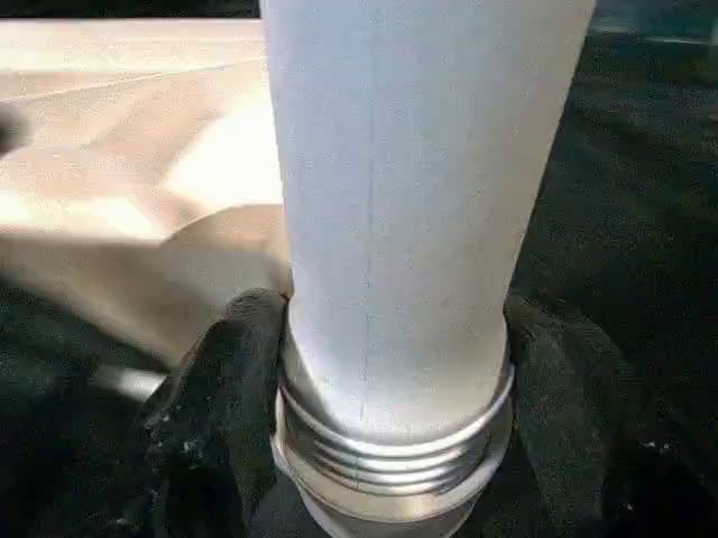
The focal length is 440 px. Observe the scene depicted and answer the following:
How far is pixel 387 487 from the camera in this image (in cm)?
8.6

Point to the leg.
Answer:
[404, 224]

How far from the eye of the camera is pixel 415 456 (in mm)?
83

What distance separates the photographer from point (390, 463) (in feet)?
0.275
